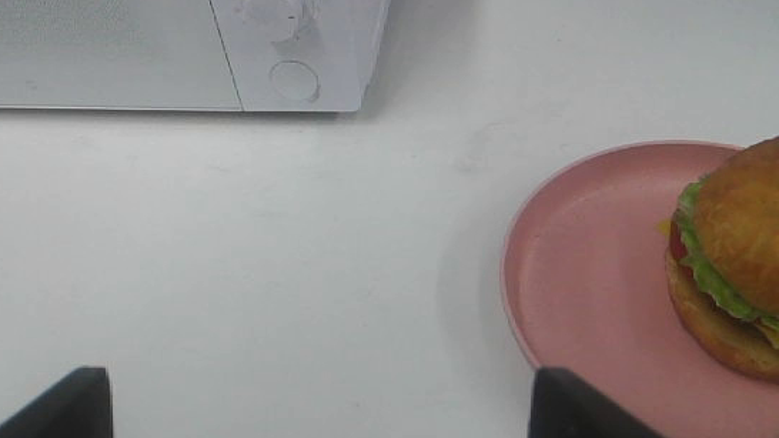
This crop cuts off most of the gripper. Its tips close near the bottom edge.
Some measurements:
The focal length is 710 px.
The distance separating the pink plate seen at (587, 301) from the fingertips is 13 inches.
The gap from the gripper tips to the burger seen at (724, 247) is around 11 inches.
